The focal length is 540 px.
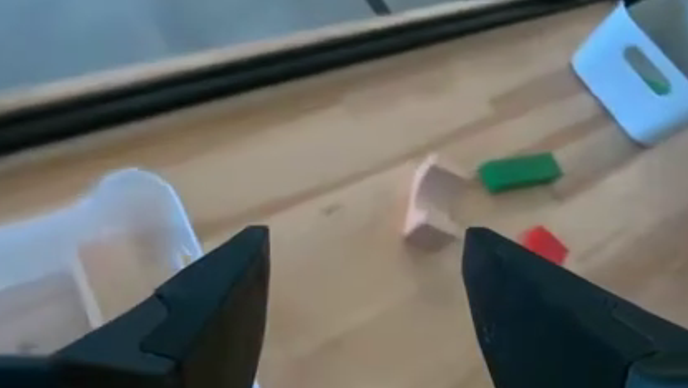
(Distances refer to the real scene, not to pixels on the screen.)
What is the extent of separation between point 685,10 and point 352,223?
1.735ft

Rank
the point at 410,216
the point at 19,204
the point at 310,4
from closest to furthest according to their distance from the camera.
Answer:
1. the point at 19,204
2. the point at 410,216
3. the point at 310,4

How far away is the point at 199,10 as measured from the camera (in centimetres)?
160.5

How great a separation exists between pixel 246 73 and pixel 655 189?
16.15 inches

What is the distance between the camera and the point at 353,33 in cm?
45.4

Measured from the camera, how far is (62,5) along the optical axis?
56.16 inches

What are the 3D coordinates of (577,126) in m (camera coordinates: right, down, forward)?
(0.230, -0.067, 0.533)

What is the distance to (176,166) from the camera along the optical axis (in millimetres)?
354

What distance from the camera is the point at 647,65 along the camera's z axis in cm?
52.6

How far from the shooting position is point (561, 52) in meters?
0.58

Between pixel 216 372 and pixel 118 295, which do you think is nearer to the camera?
pixel 216 372

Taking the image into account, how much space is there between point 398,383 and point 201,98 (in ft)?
0.77

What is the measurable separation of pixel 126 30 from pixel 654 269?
1425 millimetres

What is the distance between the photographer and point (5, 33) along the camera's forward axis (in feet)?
4.35

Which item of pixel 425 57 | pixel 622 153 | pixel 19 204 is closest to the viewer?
pixel 19 204

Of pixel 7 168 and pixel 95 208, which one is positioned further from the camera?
pixel 7 168

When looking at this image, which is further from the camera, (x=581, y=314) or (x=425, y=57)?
(x=425, y=57)

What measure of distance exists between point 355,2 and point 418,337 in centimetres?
172.7

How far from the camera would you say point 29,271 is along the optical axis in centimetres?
29.2

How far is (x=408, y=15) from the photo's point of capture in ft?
1.63

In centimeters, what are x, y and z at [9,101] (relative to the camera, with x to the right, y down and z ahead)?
(-20.5, -5.6, 31.6)

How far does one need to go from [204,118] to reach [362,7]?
65.04 inches

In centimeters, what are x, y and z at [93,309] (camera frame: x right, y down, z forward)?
(-12.6, 5.8, 26.9)
